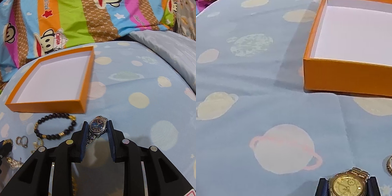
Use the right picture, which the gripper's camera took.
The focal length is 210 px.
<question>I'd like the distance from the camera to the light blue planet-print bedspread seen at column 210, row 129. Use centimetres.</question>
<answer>16.2 centimetres.</answer>
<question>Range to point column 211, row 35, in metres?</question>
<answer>0.280 metres.</answer>
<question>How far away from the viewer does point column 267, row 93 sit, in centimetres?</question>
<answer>18.4 centimetres.</answer>
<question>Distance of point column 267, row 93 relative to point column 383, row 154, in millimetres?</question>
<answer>108 millimetres.</answer>
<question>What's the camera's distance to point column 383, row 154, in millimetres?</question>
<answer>131 millimetres.</answer>
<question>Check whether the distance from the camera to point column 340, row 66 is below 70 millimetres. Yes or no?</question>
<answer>No.</answer>
